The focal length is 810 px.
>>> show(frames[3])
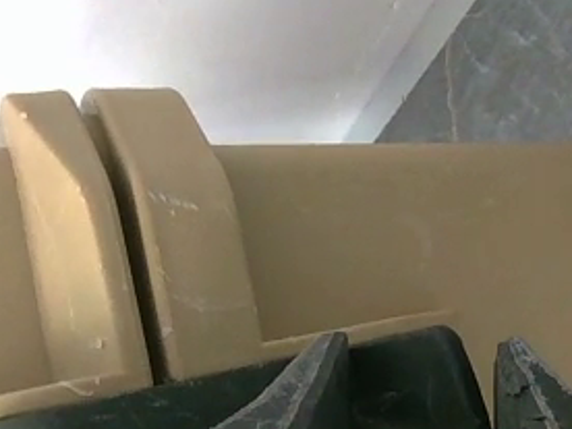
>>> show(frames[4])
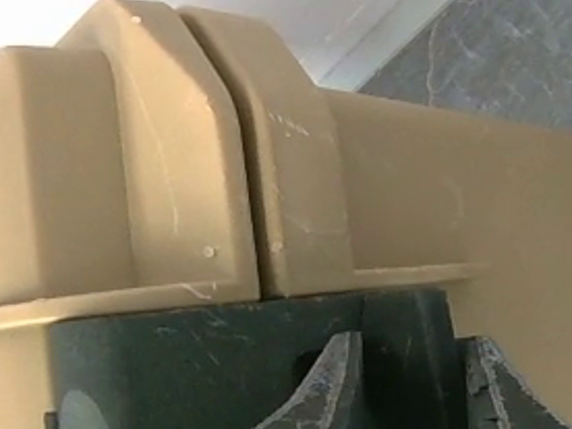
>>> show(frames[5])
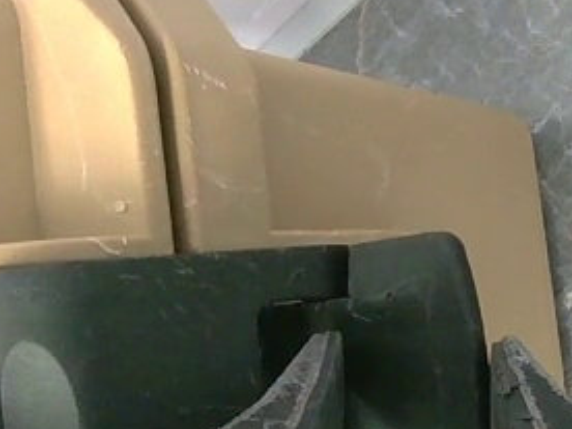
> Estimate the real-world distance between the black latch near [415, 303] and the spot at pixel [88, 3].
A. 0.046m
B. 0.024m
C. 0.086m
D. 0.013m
C
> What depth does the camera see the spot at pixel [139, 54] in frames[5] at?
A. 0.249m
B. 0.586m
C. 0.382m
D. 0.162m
D
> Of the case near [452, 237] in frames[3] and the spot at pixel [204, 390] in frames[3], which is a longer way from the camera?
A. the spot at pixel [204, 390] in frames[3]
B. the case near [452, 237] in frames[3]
B
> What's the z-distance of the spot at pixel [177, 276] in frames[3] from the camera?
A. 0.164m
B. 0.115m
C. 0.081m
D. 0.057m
A
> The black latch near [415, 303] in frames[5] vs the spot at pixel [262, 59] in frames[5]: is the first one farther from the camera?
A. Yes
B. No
B
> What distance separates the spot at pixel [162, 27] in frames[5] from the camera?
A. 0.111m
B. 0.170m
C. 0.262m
B
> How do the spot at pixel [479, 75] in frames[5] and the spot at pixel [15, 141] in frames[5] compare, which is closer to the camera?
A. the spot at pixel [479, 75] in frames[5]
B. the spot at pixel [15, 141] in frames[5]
B
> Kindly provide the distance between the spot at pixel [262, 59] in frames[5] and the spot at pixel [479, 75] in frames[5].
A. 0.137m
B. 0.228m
A
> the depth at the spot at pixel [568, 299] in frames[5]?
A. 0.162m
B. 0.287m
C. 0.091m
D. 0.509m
B
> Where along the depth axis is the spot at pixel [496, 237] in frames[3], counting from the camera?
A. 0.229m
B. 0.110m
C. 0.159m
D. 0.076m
A
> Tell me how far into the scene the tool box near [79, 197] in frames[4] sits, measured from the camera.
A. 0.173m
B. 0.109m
A
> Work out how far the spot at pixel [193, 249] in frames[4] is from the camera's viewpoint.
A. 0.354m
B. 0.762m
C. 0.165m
C
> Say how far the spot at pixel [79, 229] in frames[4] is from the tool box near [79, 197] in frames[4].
0.007m
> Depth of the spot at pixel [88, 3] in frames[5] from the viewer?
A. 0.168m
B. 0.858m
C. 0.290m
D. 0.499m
A
